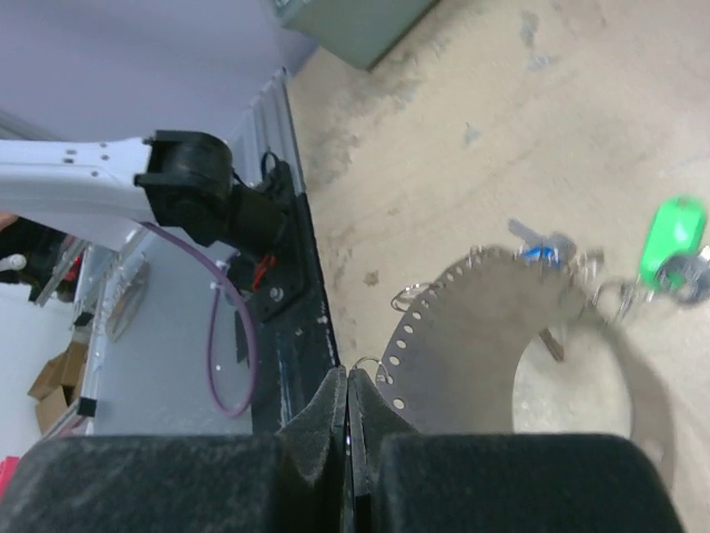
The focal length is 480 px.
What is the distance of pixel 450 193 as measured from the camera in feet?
1.212

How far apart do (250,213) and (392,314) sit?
0.191m

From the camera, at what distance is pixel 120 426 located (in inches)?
25.66

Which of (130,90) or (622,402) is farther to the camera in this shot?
(130,90)

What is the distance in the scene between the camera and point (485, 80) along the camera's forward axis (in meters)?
0.387

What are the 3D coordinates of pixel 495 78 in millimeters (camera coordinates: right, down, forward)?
(110, -148, 379)

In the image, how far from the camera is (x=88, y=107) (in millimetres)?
684

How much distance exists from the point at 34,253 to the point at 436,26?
1.570m

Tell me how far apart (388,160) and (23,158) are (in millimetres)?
315

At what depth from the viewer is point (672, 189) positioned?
253 millimetres

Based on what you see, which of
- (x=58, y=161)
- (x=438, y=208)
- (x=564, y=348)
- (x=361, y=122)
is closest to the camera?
(x=564, y=348)

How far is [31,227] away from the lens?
1641mm

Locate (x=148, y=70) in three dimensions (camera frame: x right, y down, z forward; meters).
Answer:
(-0.284, -0.269, 0.661)

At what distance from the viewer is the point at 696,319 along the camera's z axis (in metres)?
0.224

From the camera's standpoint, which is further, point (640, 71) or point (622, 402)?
point (640, 71)

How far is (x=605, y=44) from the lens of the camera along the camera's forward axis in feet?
1.035

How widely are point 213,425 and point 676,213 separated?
432mm
